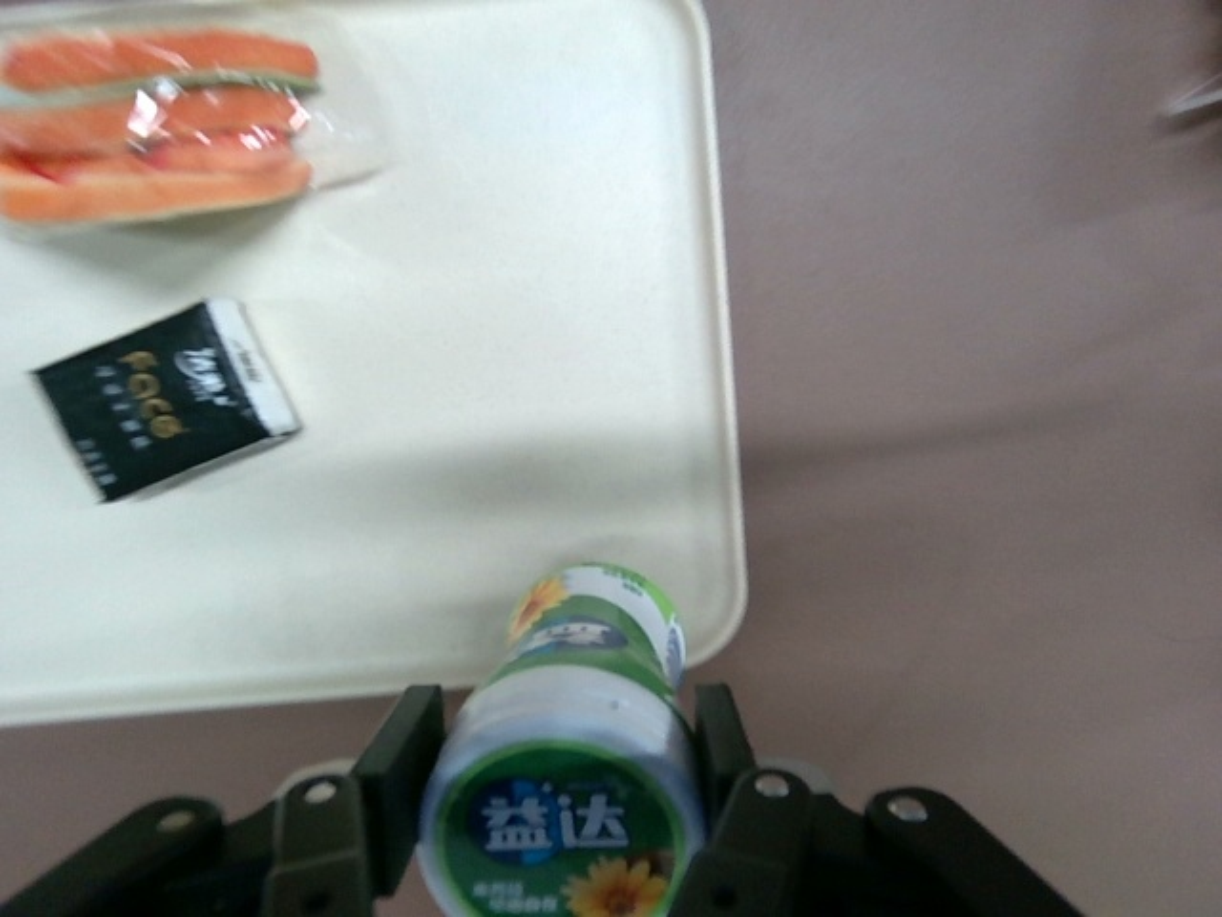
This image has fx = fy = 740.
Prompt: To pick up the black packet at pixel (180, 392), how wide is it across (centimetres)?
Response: About 5.2 cm.

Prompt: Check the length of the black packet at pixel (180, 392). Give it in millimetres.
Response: Probably 74 mm.

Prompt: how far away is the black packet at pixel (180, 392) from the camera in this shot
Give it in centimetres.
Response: 26.3 cm or so.

